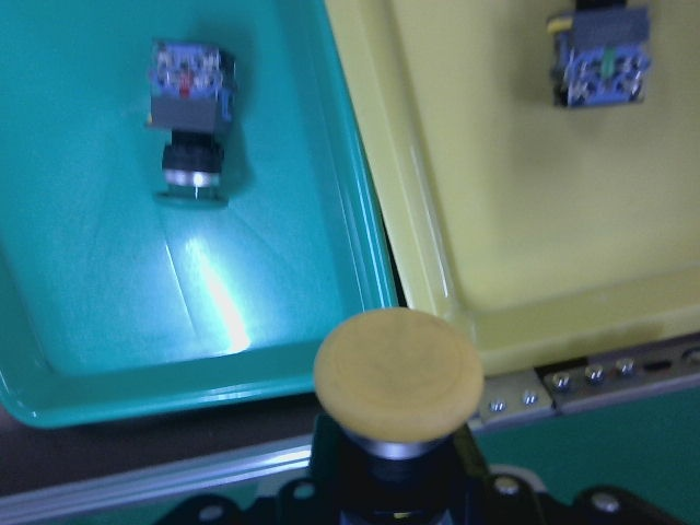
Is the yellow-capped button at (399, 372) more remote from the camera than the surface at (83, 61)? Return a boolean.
False
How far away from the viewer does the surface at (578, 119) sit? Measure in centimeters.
The depth is 25.5 cm.
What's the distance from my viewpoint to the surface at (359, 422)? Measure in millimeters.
Roughly 118 mm.
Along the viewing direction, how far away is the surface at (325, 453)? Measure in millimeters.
That's 133 mm.
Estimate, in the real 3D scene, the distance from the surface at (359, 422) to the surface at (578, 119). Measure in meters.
It's about 0.207 m.
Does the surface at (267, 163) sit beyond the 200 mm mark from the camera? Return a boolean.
True
